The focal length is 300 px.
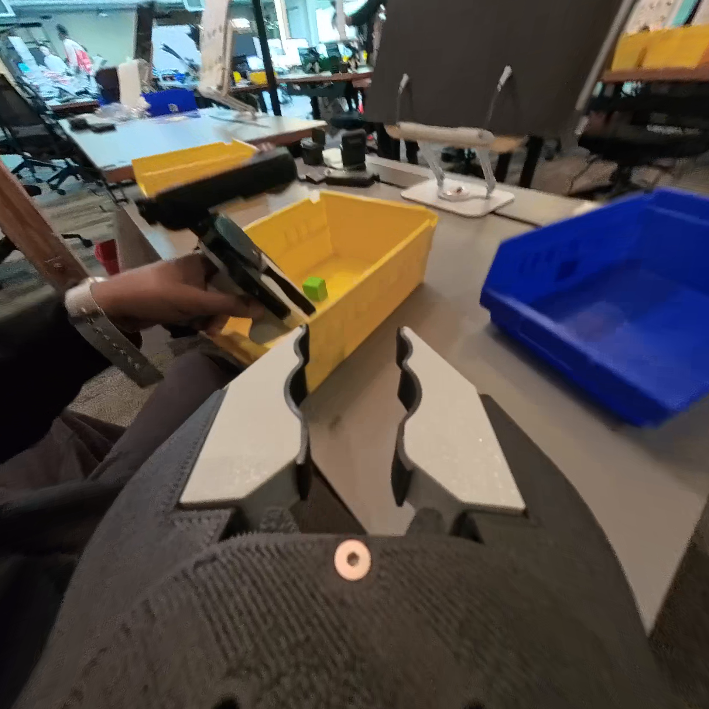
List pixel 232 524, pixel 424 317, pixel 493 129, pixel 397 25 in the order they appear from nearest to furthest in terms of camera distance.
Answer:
pixel 232 524 < pixel 424 317 < pixel 493 129 < pixel 397 25

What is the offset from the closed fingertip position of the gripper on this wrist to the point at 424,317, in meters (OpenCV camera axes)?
(0.096, -0.037, 0.256)

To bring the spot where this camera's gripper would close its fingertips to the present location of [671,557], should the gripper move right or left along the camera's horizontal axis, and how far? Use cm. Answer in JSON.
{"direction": "right", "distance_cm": 22.1}

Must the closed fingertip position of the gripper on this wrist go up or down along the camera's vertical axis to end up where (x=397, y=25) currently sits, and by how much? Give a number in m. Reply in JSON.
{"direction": "up", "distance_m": 0.651}

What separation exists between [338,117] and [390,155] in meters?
1.038

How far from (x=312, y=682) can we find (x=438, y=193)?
32.47 inches

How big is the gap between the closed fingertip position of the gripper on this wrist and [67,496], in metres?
0.343

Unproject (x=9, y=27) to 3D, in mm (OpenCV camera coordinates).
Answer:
(-4317, -4086, 3721)

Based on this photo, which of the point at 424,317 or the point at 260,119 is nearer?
the point at 424,317

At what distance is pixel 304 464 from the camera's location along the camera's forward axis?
0.073m

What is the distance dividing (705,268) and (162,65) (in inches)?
249.71

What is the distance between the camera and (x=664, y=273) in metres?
0.419

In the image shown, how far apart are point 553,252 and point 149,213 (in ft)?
1.426

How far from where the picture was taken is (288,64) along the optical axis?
440.6 centimetres

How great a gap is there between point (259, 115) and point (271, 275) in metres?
1.506

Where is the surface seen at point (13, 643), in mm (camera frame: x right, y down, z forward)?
(-211, 179, 184)

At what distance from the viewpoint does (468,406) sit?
87 millimetres

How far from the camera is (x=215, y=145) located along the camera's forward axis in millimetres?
856

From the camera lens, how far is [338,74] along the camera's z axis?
2.268 m

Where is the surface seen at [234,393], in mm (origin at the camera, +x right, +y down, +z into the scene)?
(-37, 12, 91)

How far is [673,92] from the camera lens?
4.113 feet

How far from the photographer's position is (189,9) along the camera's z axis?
4506mm

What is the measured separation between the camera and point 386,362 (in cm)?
35.4

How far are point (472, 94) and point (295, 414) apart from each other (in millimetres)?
686

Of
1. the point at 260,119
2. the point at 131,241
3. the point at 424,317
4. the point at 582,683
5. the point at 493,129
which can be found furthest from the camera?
the point at 260,119

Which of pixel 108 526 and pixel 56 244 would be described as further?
pixel 56 244

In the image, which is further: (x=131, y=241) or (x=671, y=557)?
(x=131, y=241)
